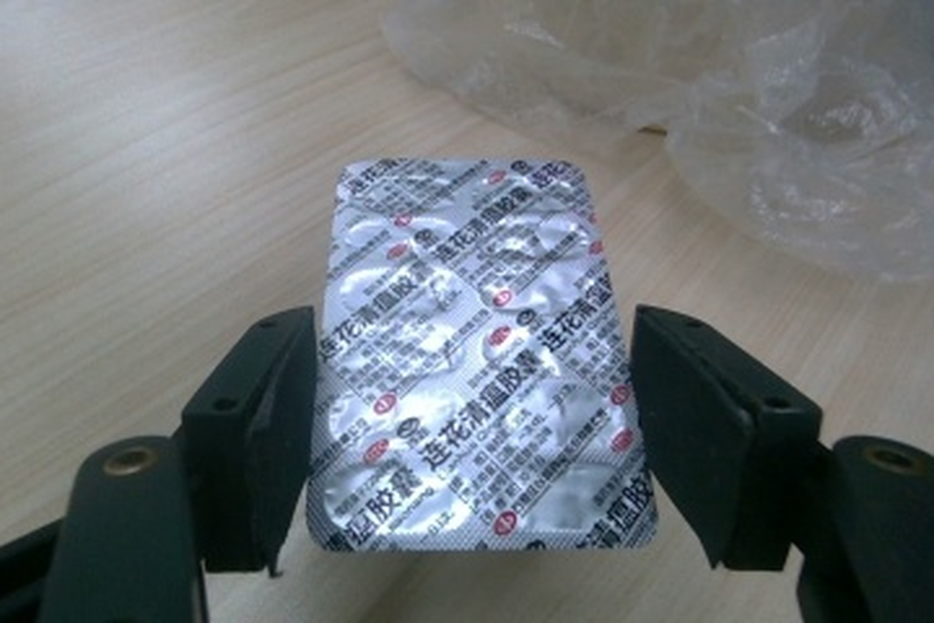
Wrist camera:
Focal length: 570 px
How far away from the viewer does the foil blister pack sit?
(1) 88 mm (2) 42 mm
(1) 88 mm
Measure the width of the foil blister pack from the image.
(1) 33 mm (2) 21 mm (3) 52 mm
(3) 52 mm
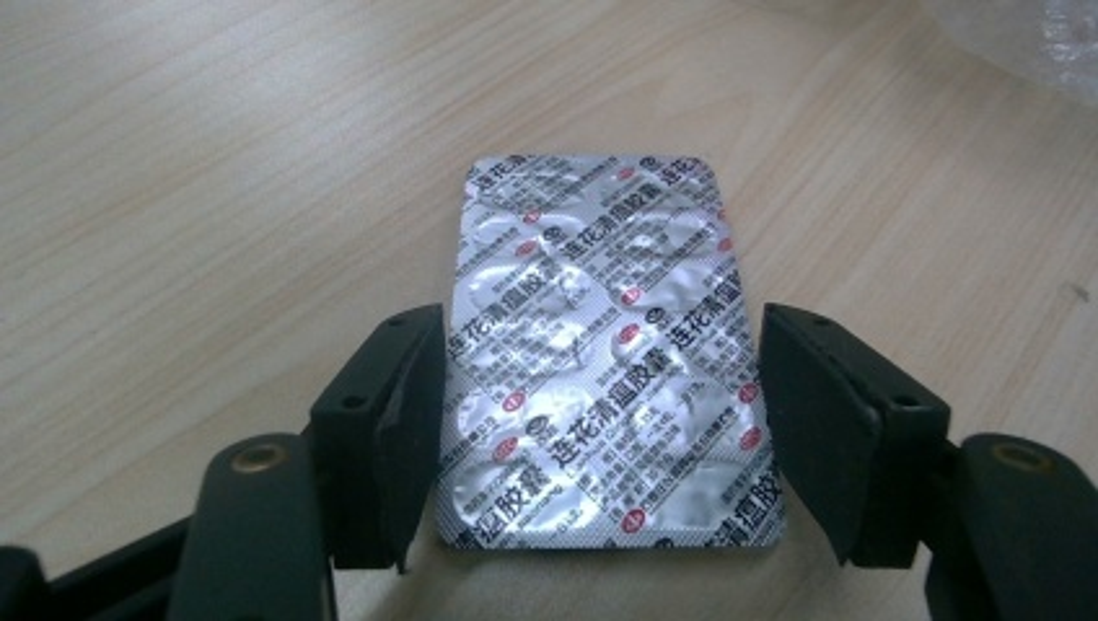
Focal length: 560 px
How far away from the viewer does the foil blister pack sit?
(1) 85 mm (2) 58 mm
(1) 85 mm
